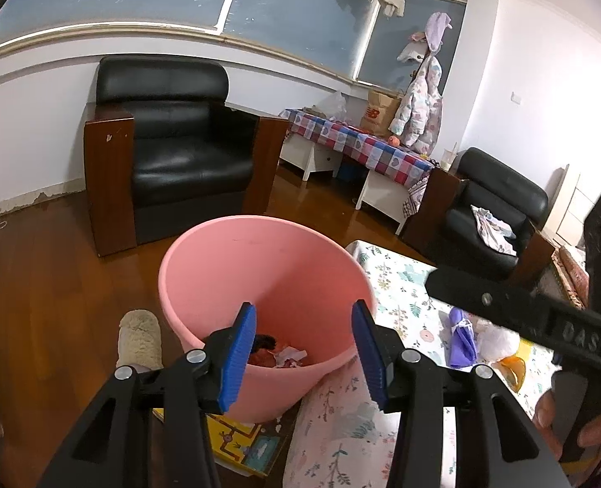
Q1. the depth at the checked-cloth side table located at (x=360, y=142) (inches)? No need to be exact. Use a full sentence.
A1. The camera sees the checked-cloth side table located at (x=360, y=142) at a depth of 64 in.

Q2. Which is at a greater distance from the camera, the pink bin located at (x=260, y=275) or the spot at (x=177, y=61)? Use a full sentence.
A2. Seen from the camera, of the pink bin located at (x=260, y=275) and the spot at (x=177, y=61) the further one is the spot at (x=177, y=61).

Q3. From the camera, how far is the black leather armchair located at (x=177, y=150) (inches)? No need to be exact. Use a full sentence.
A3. The camera sees the black leather armchair located at (x=177, y=150) at a depth of 39 in.

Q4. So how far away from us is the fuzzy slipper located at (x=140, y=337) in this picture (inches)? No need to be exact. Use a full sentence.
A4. The camera sees the fuzzy slipper located at (x=140, y=337) at a depth of 19 in.

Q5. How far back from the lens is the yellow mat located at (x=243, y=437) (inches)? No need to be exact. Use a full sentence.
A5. Along the camera's viewing axis, the yellow mat located at (x=243, y=437) is 11 in out.

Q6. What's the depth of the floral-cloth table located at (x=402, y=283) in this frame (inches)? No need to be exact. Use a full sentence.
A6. The floral-cloth table located at (x=402, y=283) appears at a camera distance of 14 in.

